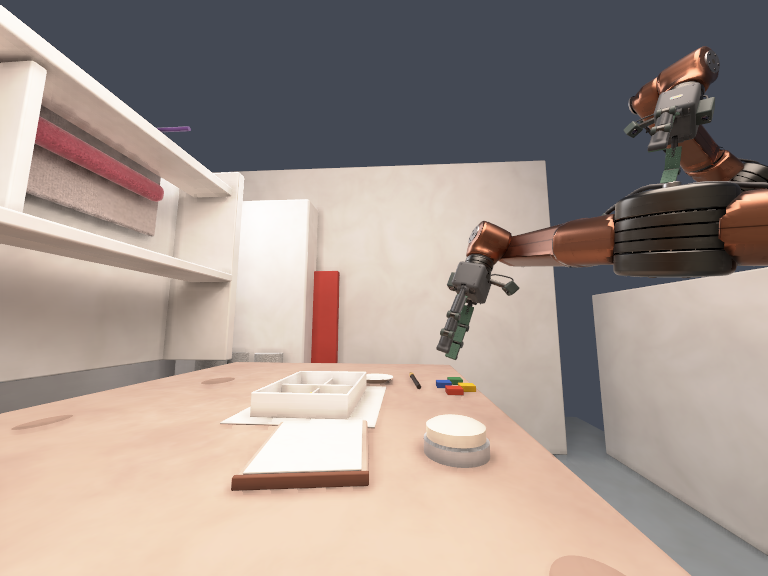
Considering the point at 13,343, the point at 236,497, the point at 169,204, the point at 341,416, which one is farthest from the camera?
the point at 169,204

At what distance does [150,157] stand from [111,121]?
0.258 metres

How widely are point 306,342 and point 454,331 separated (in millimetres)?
1781

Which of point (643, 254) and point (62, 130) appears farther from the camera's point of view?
point (62, 130)

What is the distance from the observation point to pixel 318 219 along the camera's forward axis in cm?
250.4

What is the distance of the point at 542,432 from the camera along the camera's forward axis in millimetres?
2159

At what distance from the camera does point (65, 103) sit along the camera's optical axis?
107.8 centimetres

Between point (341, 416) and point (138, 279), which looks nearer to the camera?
point (341, 416)

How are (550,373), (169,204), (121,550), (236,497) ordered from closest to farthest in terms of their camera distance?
(121,550)
(236,497)
(169,204)
(550,373)

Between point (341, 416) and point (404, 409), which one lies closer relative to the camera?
point (341, 416)

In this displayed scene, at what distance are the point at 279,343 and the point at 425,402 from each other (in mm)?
1605

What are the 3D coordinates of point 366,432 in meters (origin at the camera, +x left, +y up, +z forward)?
(0.033, -0.270, 0.535)

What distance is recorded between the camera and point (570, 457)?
2.093m

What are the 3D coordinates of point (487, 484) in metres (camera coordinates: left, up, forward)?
(-0.141, -0.268, 0.391)

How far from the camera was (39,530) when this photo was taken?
0.301 m

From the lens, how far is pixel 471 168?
8.091ft

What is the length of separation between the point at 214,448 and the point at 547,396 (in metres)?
2.354

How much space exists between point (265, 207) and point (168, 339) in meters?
1.156

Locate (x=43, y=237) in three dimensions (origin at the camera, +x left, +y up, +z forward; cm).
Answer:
(104.8, 15.5, 88.1)

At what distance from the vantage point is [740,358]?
50.69 inches

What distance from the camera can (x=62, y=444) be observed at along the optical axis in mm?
517

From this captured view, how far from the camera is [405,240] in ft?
7.956

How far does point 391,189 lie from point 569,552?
2.484m
